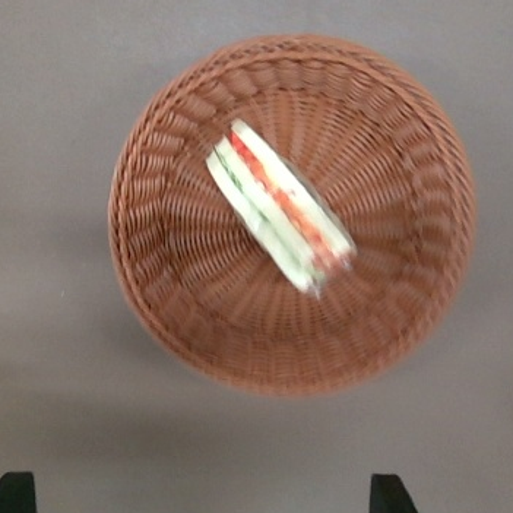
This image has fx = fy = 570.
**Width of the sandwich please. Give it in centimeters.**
I'd put it at 5 cm.

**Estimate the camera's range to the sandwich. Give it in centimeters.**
Roughly 41 cm from the viewpoint.

